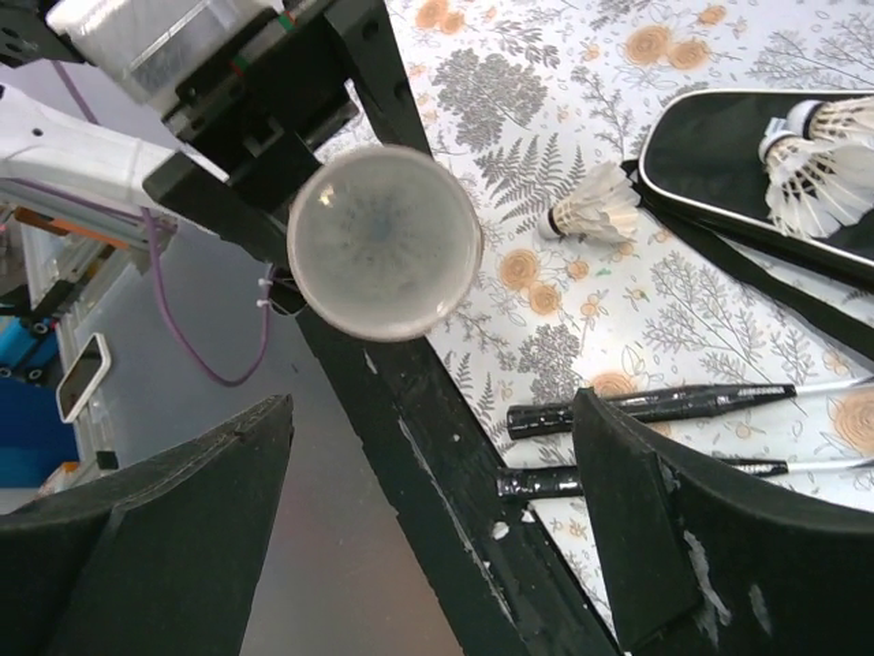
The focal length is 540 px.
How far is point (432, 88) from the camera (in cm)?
61.6
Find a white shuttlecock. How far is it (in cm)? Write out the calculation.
Location: (598, 211)
Edges: (572, 192), (618, 240)
Size in the image = √((618 − 572)² + (240 − 192)²) = 66 px
Physical size ≈ 5.5 cm
Depth = focal length × physical size / size in the image = 540 × 5.5 / 66 = 45.0 cm
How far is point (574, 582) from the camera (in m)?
0.425
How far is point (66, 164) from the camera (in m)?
0.444
